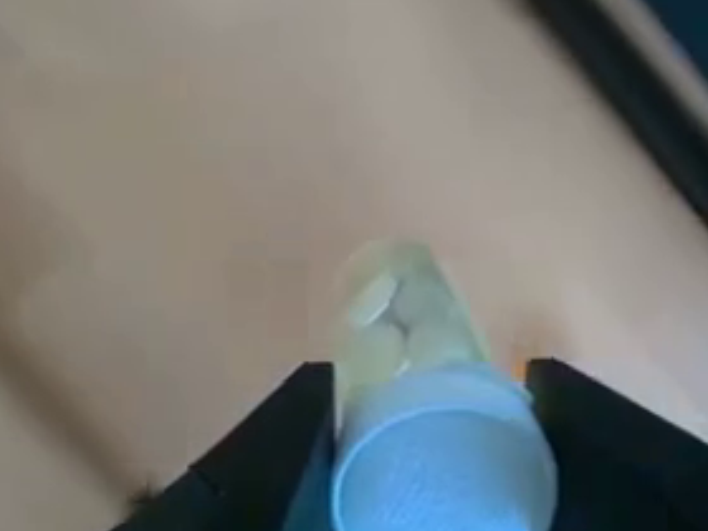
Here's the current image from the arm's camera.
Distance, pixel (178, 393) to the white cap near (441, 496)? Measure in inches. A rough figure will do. ~10in
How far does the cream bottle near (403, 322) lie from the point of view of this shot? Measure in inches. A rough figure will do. ~5in
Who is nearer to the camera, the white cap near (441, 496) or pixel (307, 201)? the white cap near (441, 496)
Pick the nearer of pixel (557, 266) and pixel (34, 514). pixel (34, 514)
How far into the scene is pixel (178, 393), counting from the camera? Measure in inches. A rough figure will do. ~13in
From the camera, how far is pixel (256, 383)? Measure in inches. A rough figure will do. ~13in
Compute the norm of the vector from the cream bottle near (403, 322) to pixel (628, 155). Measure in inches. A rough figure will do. ~10in
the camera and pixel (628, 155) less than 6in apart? no
